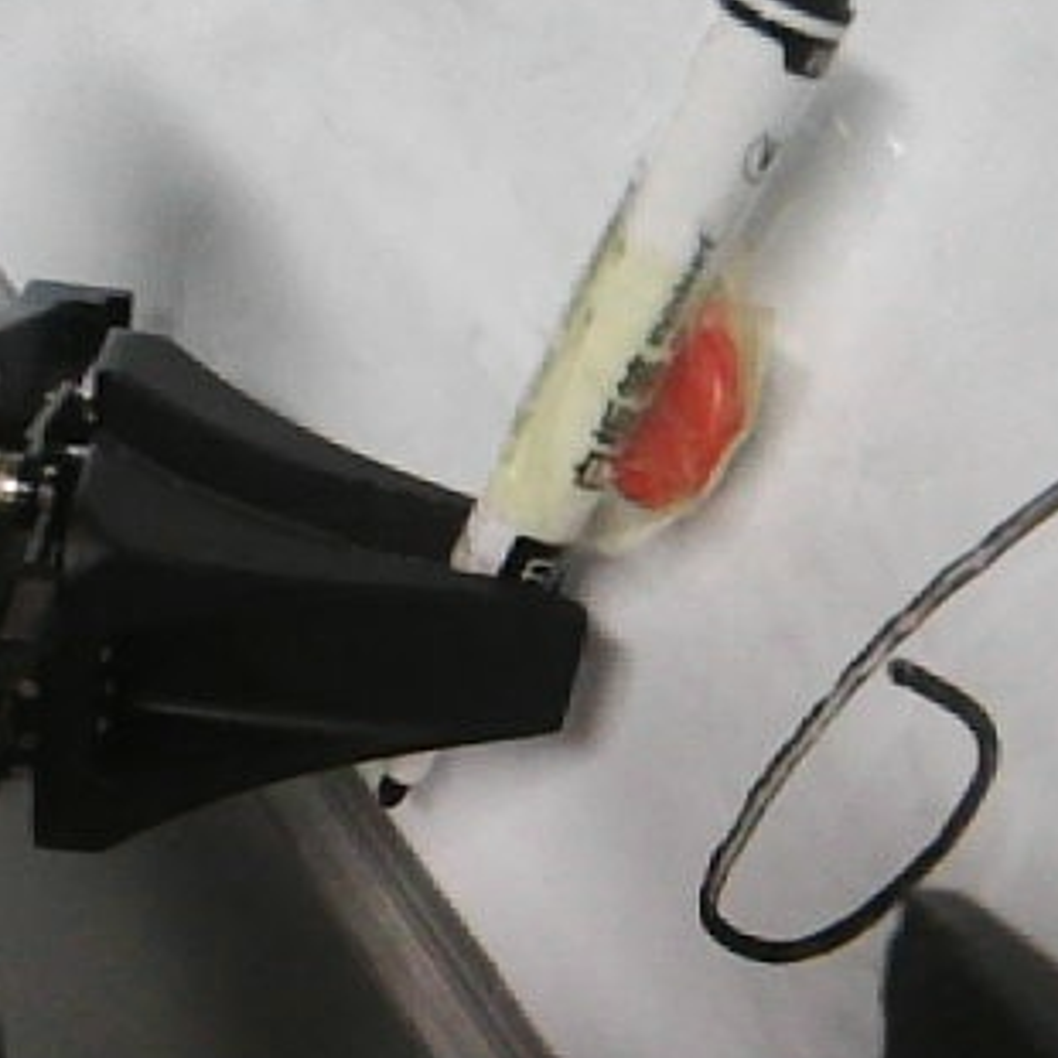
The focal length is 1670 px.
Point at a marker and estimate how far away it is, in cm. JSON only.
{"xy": [762, 59], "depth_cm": 19.3}
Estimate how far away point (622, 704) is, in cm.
24.9
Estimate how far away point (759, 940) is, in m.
0.23
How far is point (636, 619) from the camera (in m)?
0.25
